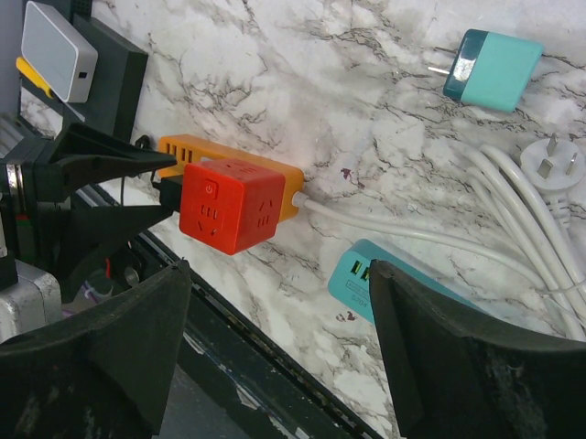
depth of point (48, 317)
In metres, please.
0.168 metres
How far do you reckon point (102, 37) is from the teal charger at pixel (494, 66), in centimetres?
39.0 centimetres
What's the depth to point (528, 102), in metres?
0.233 metres
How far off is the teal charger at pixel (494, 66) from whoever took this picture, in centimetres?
21.5 centimetres
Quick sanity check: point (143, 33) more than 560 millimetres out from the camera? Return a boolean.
False
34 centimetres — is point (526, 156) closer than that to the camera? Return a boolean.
True
